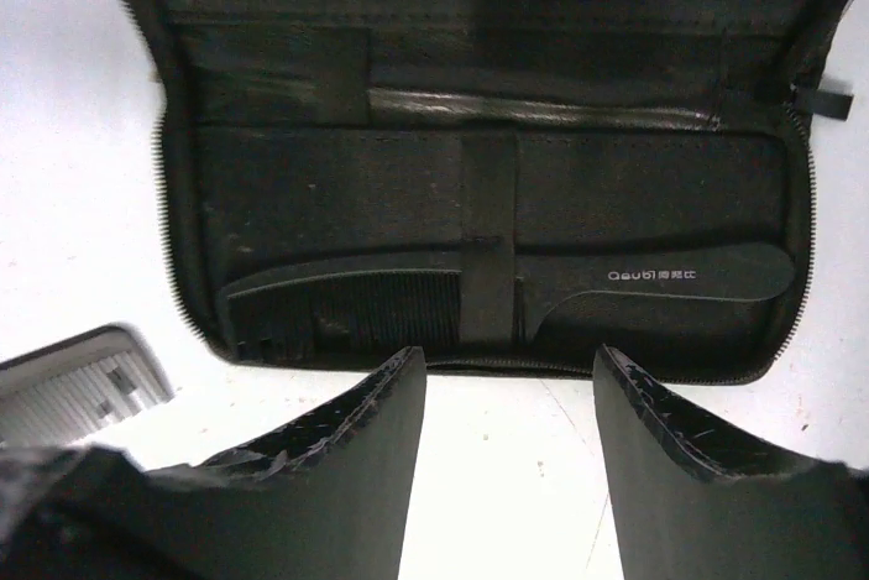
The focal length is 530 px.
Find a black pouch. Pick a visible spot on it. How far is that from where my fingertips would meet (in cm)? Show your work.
Where the fingertips would meet: at (509, 360), depth ≈ 14.9 cm
Black pouch: at (490, 182), depth ≈ 18.0 cm
Forward = object depth - fingertip depth = 18.0 - 14.9 = 3.1 cm
Right of the fingertips ≈ -0.7 cm
Down from the fingertips ≈ -5.7 cm
Straight-line distance = √(forward² + right² + down²) = √(3.1² + (-0.7)² + (-5.7)²) = 6.5 cm
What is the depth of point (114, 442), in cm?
21.8
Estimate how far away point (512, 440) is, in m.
0.214
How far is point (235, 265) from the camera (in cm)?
18.9
